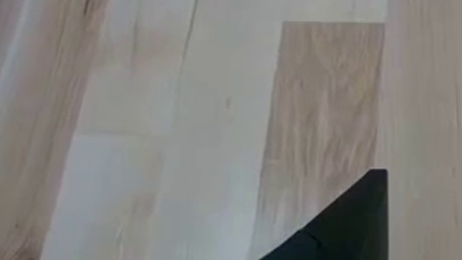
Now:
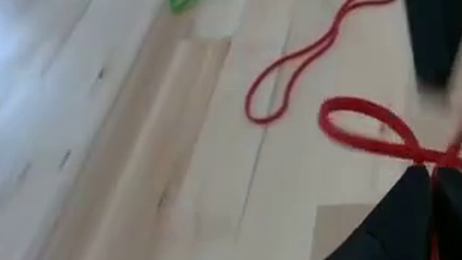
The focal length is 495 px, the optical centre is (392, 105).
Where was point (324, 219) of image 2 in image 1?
[291, 39]
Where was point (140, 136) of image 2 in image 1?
out of view
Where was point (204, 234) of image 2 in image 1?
[146, 49]
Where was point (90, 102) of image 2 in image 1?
out of view
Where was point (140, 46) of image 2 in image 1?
out of view
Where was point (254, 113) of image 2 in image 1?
out of view
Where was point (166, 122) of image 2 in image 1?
out of view
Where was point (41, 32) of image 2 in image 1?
out of view
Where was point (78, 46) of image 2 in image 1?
out of view
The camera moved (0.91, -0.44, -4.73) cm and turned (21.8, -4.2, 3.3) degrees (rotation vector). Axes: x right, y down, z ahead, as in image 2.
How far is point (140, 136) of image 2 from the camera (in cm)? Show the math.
Match in image 1: out of view, so can't triangulate
Depth ≈ 32.5 cm
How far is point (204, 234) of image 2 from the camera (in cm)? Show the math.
Match in image 1: (146, 49)
Lens distortion: small
Corrected for the turn = (146, 49) rotated by (-21.8, 4.2, -3.3) degrees = (185, 253)
Parallax in x = 185 - 204 = -19 px
Pixels from centre = 185 - 392 = -207 px
Depth = (focal length × move right - pixels from centre × move ahead) / parallax = (495 × 0.91 - (-207) × (-4.73)) / (-19) = (450.45 - 979.11) / (-19) = -528.66 / (-19) = 27.8 cm
